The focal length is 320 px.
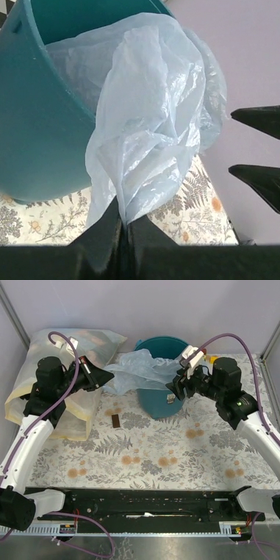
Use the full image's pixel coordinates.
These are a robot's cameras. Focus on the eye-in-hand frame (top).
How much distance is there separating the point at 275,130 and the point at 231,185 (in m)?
0.612

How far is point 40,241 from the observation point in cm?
45.9

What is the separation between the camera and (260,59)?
79.7cm

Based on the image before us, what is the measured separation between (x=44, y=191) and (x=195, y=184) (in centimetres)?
48.8

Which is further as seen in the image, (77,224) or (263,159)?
(263,159)

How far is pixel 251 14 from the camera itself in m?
0.790

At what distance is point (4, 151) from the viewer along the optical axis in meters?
0.343

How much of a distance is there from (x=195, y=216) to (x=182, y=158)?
0.635 m

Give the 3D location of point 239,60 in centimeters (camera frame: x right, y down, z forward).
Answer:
(25.4, -20.2, 82.8)

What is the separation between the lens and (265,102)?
81.1 cm

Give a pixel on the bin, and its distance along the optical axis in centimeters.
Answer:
[16,117], 29.7 centimeters

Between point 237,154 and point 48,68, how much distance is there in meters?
0.735

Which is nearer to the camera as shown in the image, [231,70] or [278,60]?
[278,60]

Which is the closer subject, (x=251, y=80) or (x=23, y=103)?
(x=23, y=103)

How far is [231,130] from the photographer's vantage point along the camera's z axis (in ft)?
2.881

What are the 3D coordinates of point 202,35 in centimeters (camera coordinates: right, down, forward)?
(16.8, -28.2, 87.1)

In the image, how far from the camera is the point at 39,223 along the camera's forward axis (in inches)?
18.47

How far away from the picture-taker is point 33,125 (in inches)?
11.33
